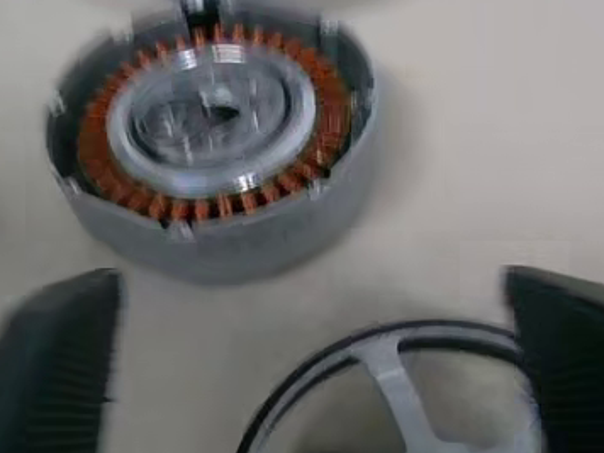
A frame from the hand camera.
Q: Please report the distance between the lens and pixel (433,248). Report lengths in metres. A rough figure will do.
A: Roughly 0.18 m.
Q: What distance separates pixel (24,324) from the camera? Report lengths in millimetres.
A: Pixel (24,324) sits about 78 mm away.
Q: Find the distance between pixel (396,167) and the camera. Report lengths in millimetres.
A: About 194 mm.
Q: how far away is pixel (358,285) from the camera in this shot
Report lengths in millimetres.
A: About 170 mm from the camera.
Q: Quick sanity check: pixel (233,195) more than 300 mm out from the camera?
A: Nope
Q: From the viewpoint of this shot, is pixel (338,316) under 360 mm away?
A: Yep
